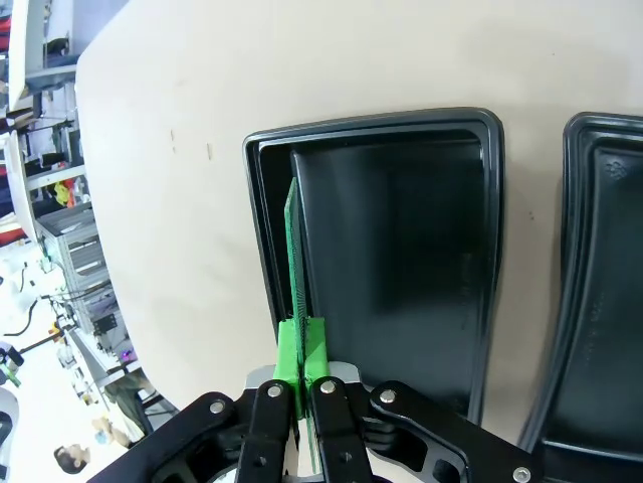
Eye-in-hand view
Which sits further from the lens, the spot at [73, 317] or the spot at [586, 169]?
spot at [73, 317]
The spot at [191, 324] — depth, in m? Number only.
0.39
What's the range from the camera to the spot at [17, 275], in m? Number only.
1.63
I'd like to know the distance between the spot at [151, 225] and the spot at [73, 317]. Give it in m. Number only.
1.97
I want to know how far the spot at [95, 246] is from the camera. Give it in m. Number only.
1.88
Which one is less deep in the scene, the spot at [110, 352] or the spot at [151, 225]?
spot at [151, 225]
